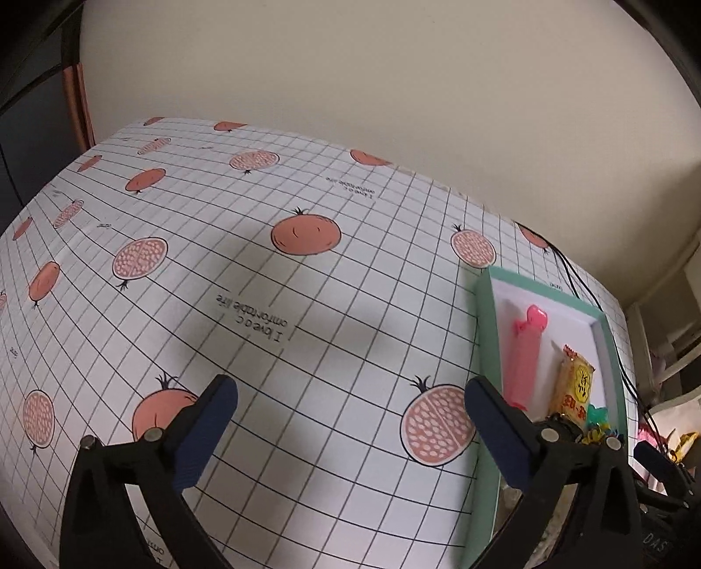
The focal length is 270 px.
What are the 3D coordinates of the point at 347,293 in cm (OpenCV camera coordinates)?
(-0.1, -0.6, 23.3)

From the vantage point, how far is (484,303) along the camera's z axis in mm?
228

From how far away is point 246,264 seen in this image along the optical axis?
0.234 meters

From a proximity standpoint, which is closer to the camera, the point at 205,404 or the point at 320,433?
the point at 205,404

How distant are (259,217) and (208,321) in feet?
0.431

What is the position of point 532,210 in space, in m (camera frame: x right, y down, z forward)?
(0.319, -0.157, 0.369)

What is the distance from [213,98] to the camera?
412mm

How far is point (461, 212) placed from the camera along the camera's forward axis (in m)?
0.340

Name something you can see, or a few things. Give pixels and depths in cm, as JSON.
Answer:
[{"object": "tray", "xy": [482, 333], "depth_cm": 22.1}]

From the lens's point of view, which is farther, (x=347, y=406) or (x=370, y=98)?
(x=370, y=98)

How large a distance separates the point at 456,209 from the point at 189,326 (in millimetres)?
351

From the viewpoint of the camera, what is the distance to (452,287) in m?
0.257

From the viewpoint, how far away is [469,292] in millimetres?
258

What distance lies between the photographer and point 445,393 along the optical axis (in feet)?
0.640

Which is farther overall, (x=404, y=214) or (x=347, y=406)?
(x=404, y=214)

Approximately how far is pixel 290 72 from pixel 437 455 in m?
0.579

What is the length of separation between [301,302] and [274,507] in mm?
161

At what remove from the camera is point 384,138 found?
0.390 metres
